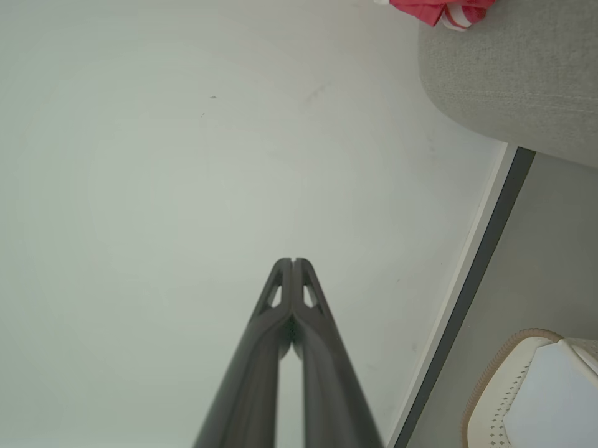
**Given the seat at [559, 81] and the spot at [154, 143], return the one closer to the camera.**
The seat at [559, 81].

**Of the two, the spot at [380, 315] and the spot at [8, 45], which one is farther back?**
The spot at [380, 315].

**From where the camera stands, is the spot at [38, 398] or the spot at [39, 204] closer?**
The spot at [39, 204].

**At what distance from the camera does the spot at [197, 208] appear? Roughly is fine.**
57 cm.

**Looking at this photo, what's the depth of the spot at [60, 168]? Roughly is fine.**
52 cm.

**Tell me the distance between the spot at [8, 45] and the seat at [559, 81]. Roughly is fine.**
68 cm.

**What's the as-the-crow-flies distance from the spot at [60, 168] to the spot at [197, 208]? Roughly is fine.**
24 cm.

